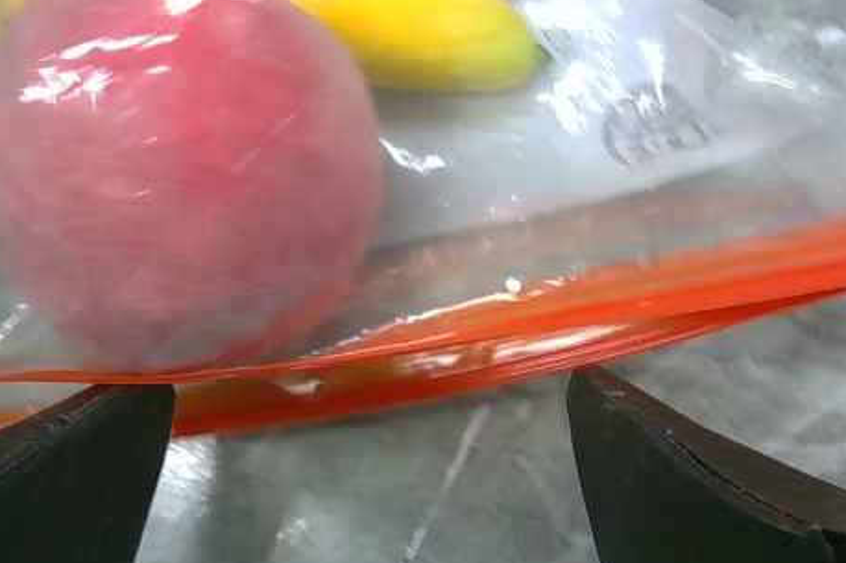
- If the goal is to get the pink fruit near (x=180, y=148) farther from the photo's vertical midline, should I tap its left or right side? Return JSON.
- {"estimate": "right"}
- Imagine a barrier running down the left edge of the frame. Which would be nearer to it sideways, the banana or the pink fruit near (x=180, y=148)? Return JSON.
- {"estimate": "the pink fruit"}
